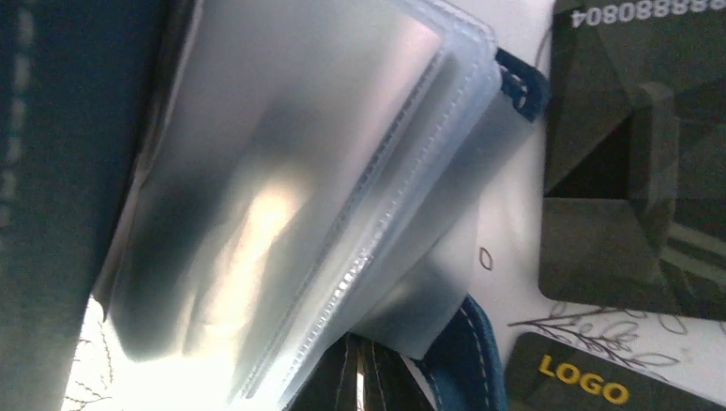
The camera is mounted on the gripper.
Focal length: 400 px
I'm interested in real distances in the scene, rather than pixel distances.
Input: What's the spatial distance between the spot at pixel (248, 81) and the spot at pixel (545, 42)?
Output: 6 cm
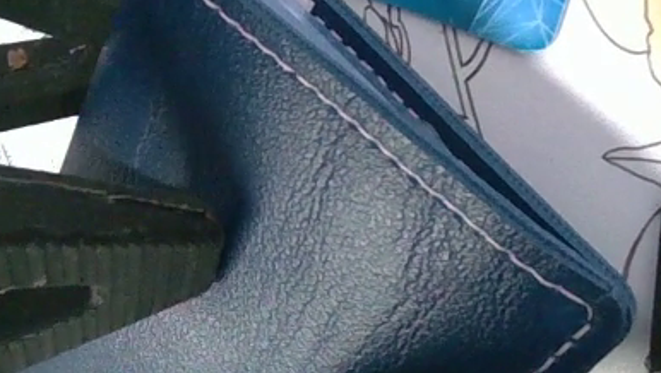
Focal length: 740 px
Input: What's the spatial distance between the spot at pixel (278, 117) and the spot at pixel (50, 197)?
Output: 3 cm
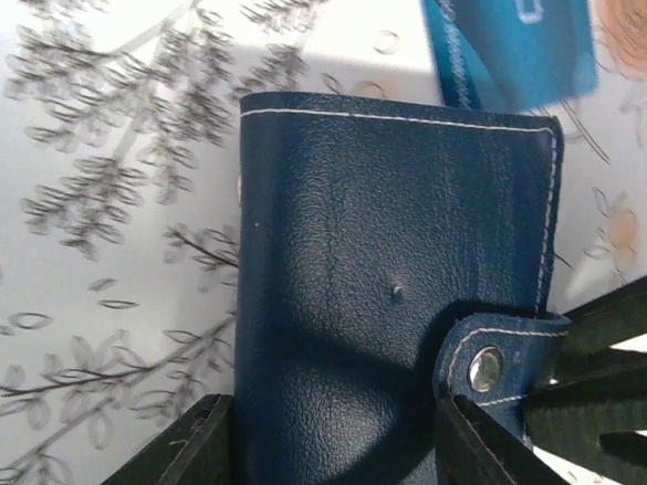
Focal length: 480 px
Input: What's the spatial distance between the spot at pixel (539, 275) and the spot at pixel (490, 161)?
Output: 3 cm
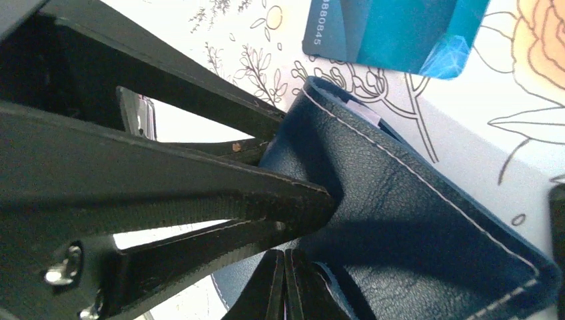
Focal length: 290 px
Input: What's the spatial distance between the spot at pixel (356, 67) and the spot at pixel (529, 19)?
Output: 4 cm
